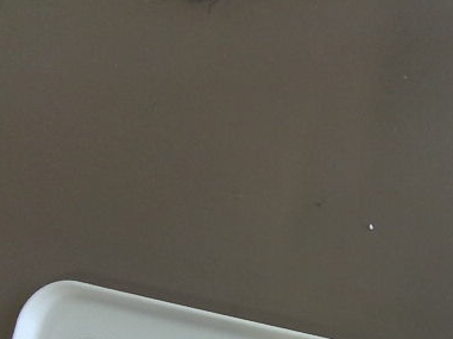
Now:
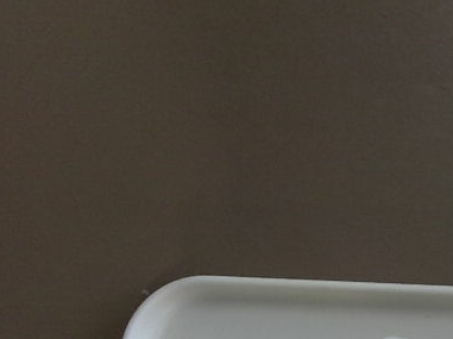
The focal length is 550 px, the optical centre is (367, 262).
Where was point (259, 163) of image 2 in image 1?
[127, 222]
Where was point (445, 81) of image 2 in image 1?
[240, 193]
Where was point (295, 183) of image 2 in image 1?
[144, 237]
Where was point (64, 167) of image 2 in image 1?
[19, 204]
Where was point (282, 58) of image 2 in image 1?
[154, 164]
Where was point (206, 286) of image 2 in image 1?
[76, 287]
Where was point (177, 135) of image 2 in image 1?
[86, 197]
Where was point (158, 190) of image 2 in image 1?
[68, 227]
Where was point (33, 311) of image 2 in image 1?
out of view
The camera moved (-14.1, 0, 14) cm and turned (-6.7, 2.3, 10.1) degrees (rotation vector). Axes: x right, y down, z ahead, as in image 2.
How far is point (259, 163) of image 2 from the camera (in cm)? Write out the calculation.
Same point in image 1: (127, 222)
Lens distortion: small
Corrected for the turn = (127, 222) rotated by (6.7, -2.3, -10.1) degrees = (88, 202)
Disparity in x = 88 - 259 = -171 px
Pixels from centre = 88 - 367 = -279 px
Depth = (focal length * move right - pixels from centre * move ahead) / disparity = (550 * (-14.1) - (-279) * 14) / (-171) = (-7755 - (-3906)) / (-171) = -3849 / (-171) = 22.5 cm
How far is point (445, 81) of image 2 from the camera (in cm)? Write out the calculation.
Same point in image 1: (240, 193)
Lens distortion: small
Corrected for the turn = (240, 193) rotated by (6.7, -2.3, -10.1) degrees = (198, 152)
Disparity in x = 198 - 445 = -247 px
Pixels from centre = 198 - 367 = -169 px
Depth = (focal length * move right - pixels from centre * move ahead) / disparity = (550 * (-14.1) - (-169) * 14) / (-247) = (-7755 - (-2366)) / (-247) = -5389 / (-247) = 21.8 cm
